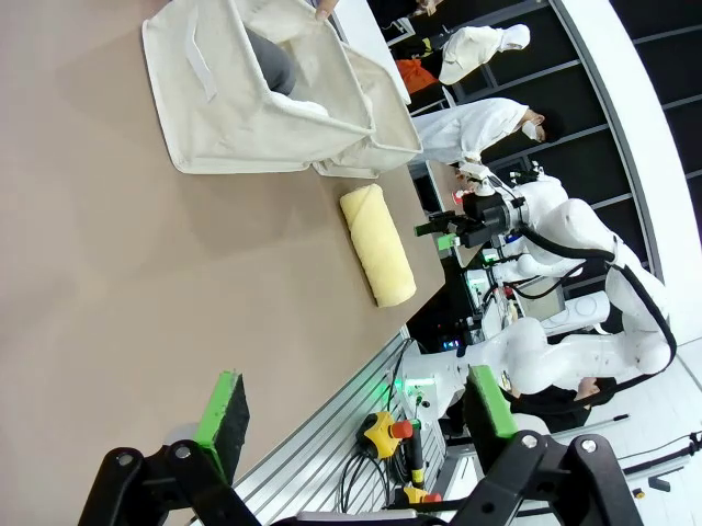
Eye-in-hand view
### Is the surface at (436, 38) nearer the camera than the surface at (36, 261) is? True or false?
false

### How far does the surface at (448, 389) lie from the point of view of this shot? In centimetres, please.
100.2

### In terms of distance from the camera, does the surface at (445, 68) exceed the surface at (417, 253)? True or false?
true

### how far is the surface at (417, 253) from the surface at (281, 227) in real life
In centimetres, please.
54.4

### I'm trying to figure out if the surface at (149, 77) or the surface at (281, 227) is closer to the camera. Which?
surface at (149, 77)

